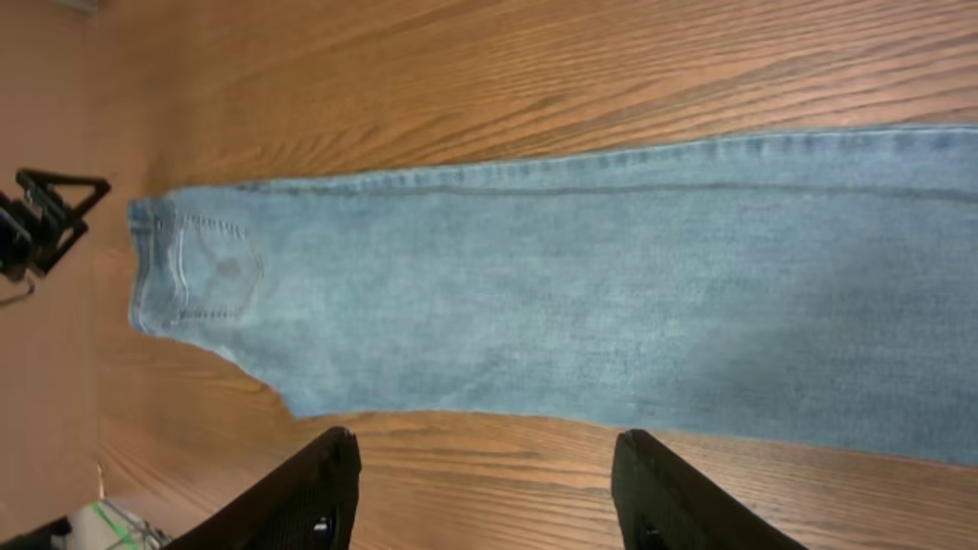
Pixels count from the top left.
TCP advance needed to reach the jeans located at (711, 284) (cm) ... 22.4
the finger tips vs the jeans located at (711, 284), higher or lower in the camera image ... lower
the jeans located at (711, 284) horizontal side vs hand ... right
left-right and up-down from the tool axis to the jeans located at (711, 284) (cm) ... right: 14.9 and down: 7.2
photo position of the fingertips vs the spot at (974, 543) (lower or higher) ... higher
